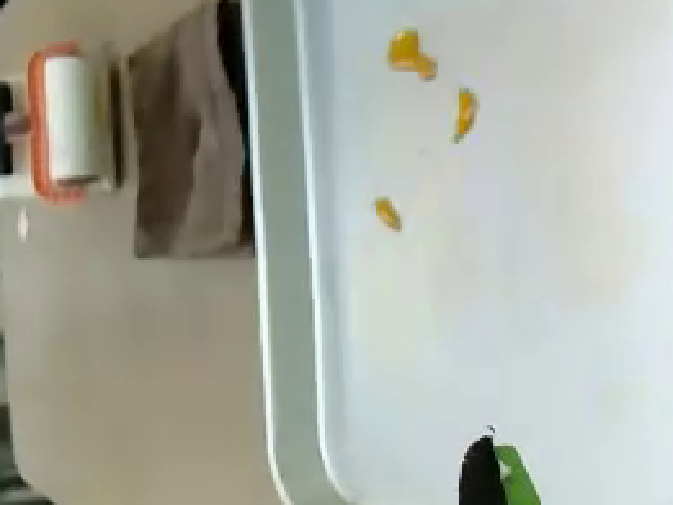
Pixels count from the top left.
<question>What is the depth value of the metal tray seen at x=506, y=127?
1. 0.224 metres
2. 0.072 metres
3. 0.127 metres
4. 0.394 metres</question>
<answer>4.</answer>
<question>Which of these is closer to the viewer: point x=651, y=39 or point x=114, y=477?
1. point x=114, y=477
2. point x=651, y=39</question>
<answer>2.</answer>
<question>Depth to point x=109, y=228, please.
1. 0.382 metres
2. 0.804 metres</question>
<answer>2.</answer>
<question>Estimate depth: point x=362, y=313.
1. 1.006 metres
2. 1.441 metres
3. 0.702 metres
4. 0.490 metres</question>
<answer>4.</answer>
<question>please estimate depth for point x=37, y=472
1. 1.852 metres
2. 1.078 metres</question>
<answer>2.</answer>
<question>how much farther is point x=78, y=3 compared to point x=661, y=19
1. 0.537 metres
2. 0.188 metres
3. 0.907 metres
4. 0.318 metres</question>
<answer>1.</answer>
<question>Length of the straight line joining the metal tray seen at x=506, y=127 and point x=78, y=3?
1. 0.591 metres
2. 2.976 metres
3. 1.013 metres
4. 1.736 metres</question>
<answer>1.</answer>
